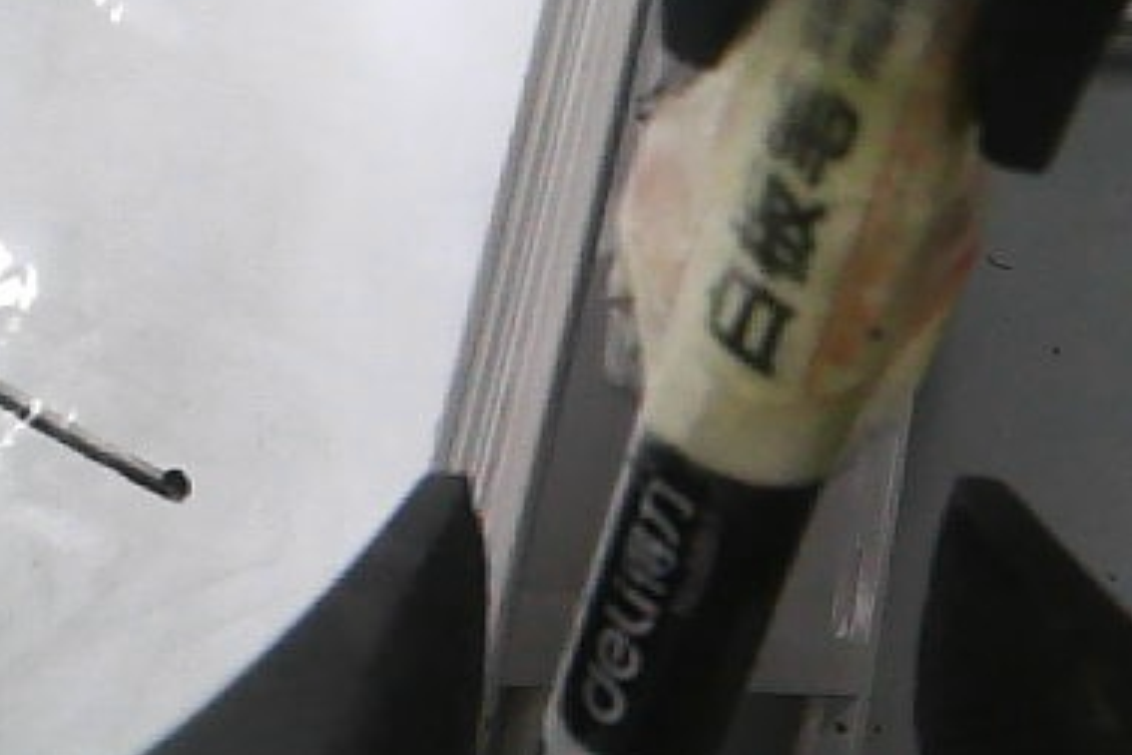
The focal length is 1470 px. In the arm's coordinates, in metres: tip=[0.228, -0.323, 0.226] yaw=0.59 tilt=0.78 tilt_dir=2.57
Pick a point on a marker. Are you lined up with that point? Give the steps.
Marker: pixel (801, 193)
Where the gripper would land if lowered straight down: (700, 582)
Error right in the image ~ 0.016 m
Error up in the image ~ 0.023 m
Image right, in the arm's axes = (cos(yaw), sin(yaw)) = (cos(0.59), sin(0.59)) = (0.831, 0.556)
Image up, in the arm's axes = (-sin(yaw), cos(yaw)) = (-0.556, 0.831)
Move = error right * image right + error up * image up = 0.016 * (0.831, 0.556) + 0.023 * (-0.556, 0.831) = (0.001, 0.028) m
Goal = tip + move = (0.228, -0.323) + (0.001, 0.028) = (0.229, -0.295) m
Length of the move = sqrt(0.001**2 + 0.028**2) = 0.028 m
Lined up (within 0.02 m)? 0.028 >= 0.02, so no
